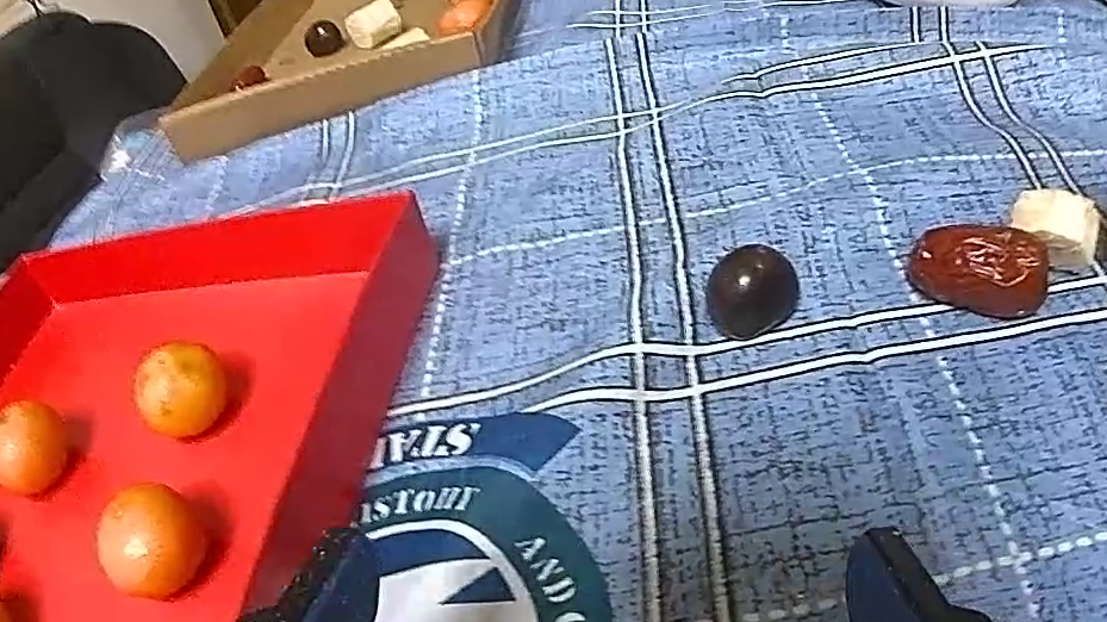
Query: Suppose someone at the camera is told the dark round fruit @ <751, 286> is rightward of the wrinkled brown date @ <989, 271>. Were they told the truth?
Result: no
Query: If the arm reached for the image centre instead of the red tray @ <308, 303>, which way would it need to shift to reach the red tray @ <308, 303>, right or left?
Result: left
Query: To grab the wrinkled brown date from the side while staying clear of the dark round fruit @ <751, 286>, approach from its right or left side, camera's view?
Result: right
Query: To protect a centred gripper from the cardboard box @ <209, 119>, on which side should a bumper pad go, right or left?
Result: left
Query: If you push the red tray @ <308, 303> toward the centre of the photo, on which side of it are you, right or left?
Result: left
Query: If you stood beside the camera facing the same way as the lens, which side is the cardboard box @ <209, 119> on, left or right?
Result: left
